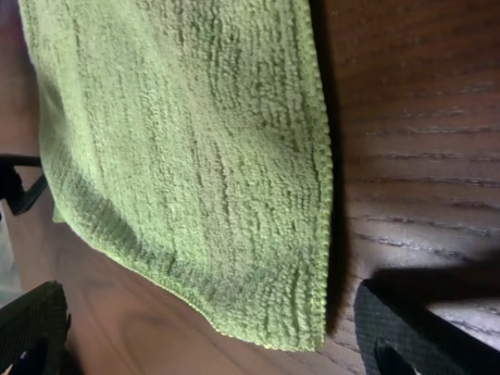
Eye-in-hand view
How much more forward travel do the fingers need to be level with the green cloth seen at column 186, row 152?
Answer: 6.4 centimeters along the approach axis.
